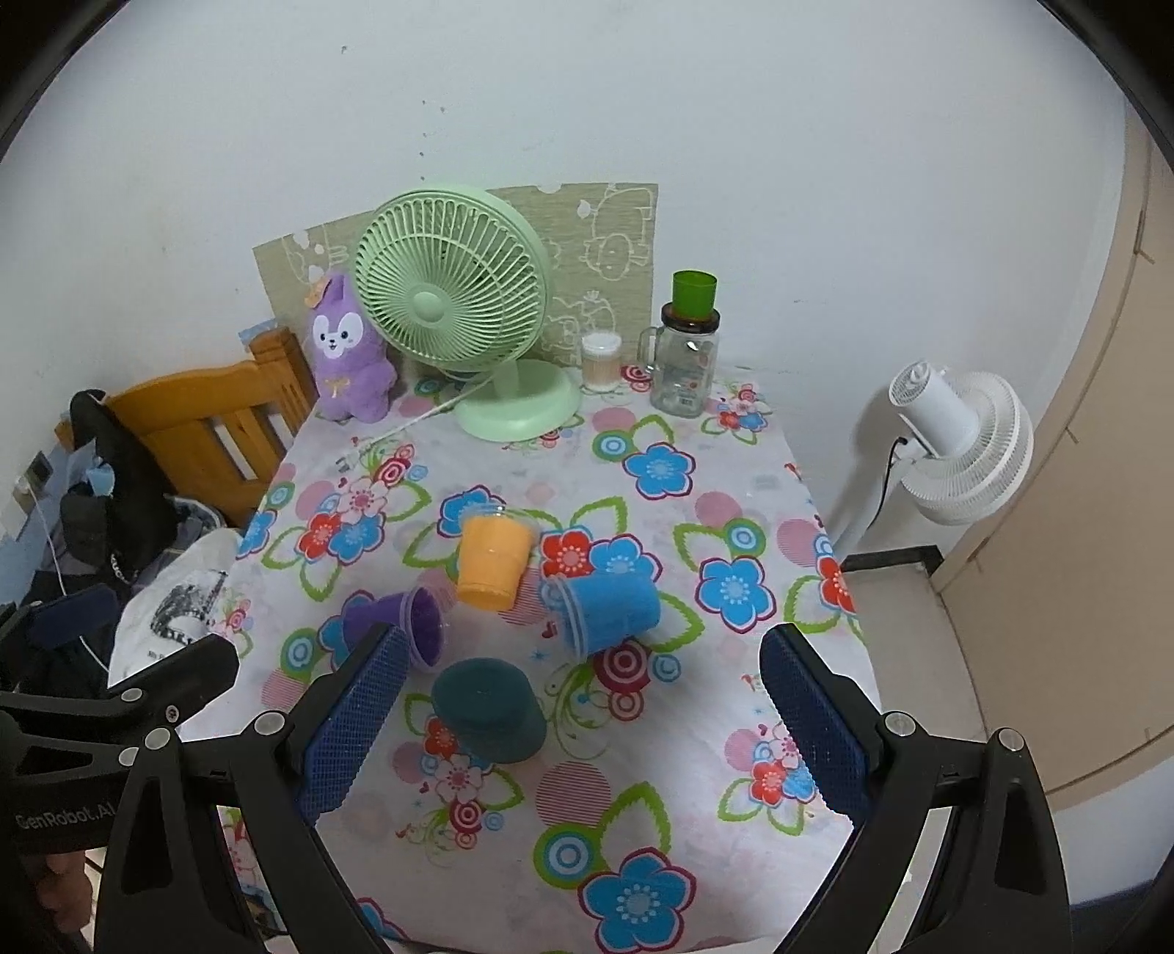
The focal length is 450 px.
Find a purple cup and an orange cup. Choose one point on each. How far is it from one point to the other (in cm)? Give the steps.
Purple cup: at (423, 629), depth ≈ 38.3 cm
Orange cup: at (494, 552), depth ≈ 38.4 cm
Difference in the image plane ≈ 9.9 cm
Depth difference = 38.4 - 38.3 = 0.1 cm
Total distance = √(difference in the image plane² + depth difference²) = √(9.9² + 0.1²) = 9.9 cm
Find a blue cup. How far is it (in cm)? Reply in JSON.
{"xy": [606, 611], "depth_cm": 34.3}
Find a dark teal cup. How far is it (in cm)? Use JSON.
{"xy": [489, 709], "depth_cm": 24.8}
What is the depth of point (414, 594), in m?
0.35
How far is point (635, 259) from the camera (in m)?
0.56
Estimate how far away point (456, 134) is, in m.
0.41
